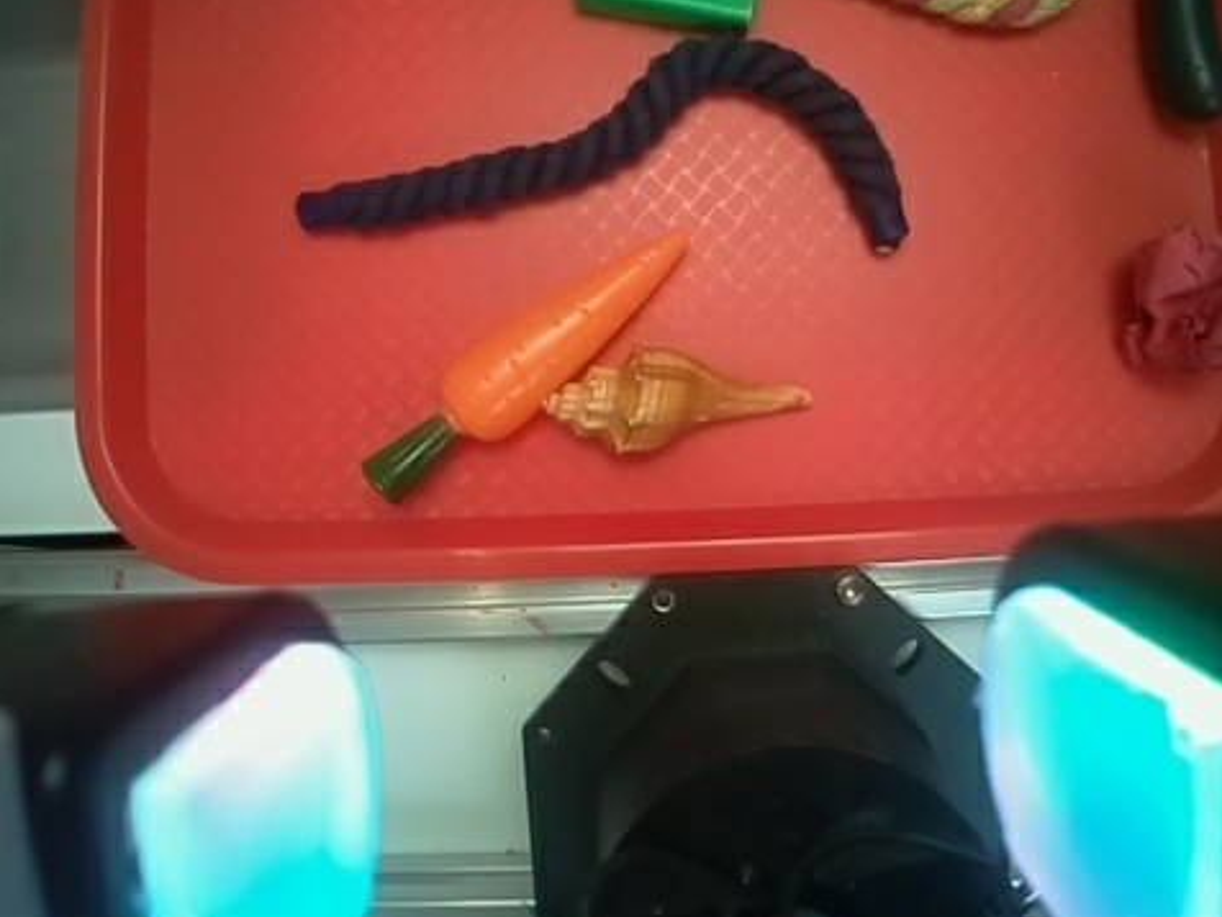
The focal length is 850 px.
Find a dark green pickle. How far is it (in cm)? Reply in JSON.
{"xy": [1187, 19], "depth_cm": 28.2}
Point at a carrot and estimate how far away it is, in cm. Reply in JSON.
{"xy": [527, 368], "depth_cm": 26.5}
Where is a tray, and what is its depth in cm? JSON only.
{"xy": [170, 237], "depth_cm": 28.8}
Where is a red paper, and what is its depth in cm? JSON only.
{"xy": [1207, 301], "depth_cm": 26.0}
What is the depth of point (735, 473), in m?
0.286
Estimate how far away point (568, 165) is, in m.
0.284
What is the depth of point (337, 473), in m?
0.284
